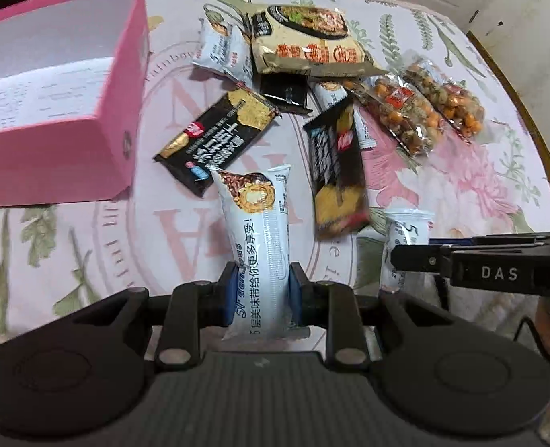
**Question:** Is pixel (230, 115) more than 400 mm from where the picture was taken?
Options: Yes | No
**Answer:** No

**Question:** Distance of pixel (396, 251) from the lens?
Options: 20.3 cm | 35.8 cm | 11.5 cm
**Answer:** 20.3 cm

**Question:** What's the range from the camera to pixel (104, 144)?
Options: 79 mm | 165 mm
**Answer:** 165 mm

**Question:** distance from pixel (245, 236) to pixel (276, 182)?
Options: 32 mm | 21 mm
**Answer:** 32 mm

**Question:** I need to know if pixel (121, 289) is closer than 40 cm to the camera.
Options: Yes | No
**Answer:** Yes

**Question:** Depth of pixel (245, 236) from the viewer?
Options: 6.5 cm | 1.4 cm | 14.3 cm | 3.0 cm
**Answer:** 14.3 cm

